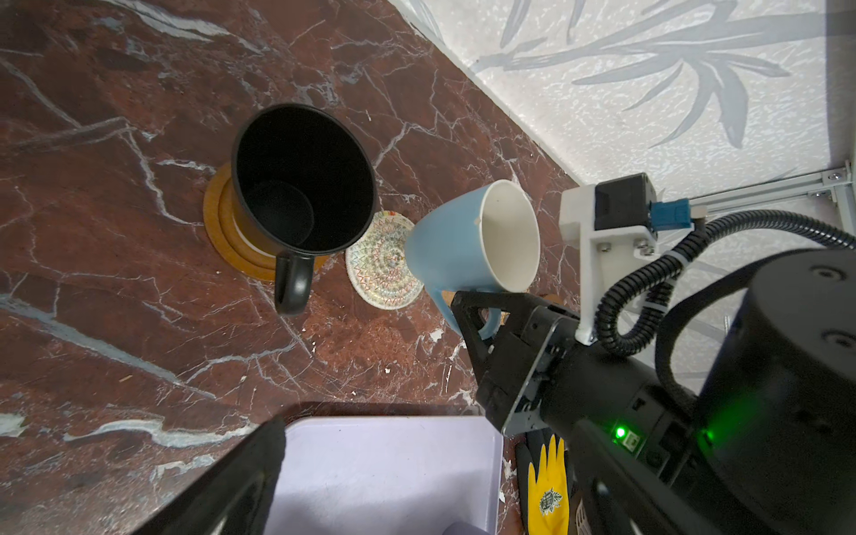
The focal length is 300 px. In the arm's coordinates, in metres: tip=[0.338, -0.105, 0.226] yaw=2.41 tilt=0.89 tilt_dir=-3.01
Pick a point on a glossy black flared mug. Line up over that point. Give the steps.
Glossy black flared mug: pixel (304, 199)
Where the gripper would land: (266, 364)
Error right in the image ~ 0.017 m
Error up in the image ~ 0.137 m
Image right, in the arm's axes = (cos(yaw), sin(yaw)) = (cos(2.41), sin(2.41)) = (-0.744, 0.668)
Image up, in the arm's axes = (-sin(yaw), cos(yaw)) = (-0.668, -0.744)
Move = error right * image right + error up * image up = 0.017 * (-0.744, 0.668) + 0.137 * (-0.668, -0.744) = (-0.104, -0.091) m
New position = tip + move = (0.338, -0.105) + (-0.104, -0.091) = (0.234, -0.196) m
Distance to move = sqrt((-0.104)**2 + (-0.091)**2) = 0.138 m
Lined up before the move (within 0.02 m)? 0.138 >= 0.02, so no
